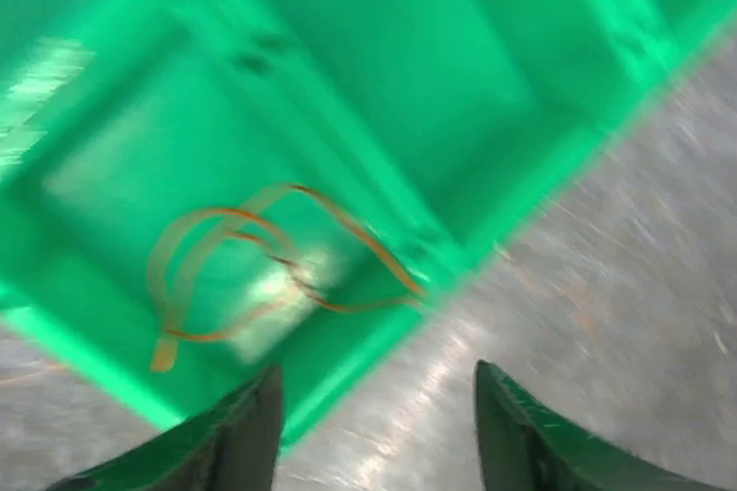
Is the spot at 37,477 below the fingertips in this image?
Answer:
yes
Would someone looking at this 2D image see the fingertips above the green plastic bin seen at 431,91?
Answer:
no
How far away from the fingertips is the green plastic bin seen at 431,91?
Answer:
approx. 184 millimetres
